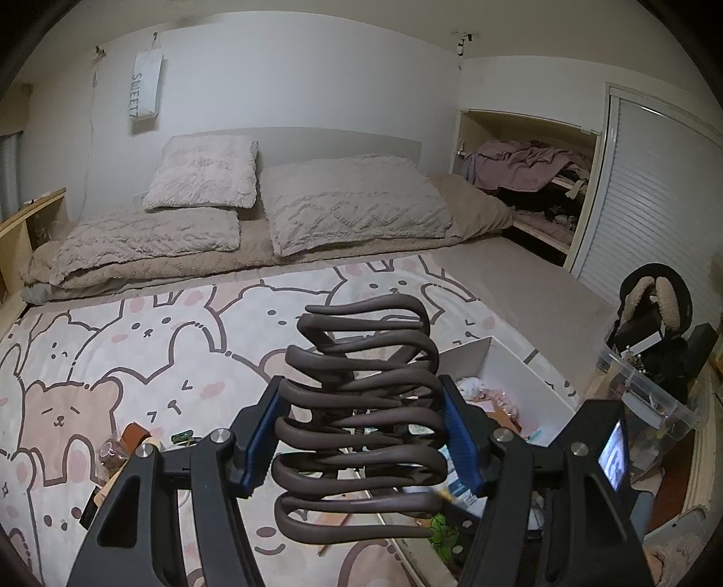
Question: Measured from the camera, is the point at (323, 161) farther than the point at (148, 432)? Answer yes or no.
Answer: Yes.

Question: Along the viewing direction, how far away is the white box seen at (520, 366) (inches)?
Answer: 14.0 inches.

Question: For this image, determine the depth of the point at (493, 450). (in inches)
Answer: 2.6 inches.

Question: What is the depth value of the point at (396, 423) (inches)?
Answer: 3.4 inches.

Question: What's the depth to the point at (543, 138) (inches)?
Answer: 39.0 inches.

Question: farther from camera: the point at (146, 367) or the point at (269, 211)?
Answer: The point at (269, 211).

